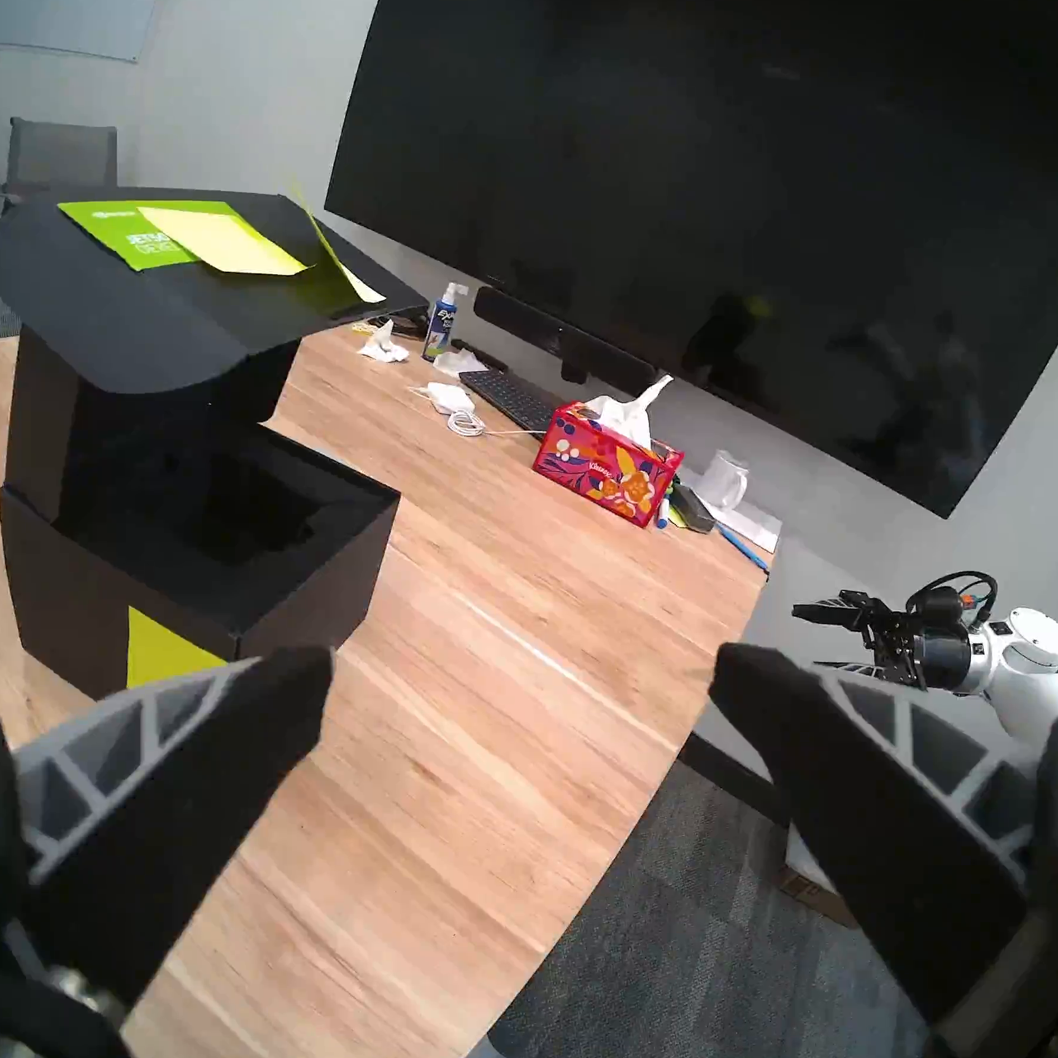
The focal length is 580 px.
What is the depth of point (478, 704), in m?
0.540
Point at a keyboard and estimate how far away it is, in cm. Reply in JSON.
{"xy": [520, 400], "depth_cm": 130.9}
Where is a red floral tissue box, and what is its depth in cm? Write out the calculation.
Position in the image: (584, 457)
Edges: (546, 433), (665, 491)
Span in pixels = sqrt((665 - 546)^2 + (491 - 433)^2) = 132 px
True span ≈ 22.6 cm
Depth = focal length * true span / span in pixels = 580 * 22.6 / 132 = 99.3 cm
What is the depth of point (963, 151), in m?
0.819
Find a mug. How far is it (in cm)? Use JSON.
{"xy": [721, 486], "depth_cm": 117.3}
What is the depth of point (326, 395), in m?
1.000
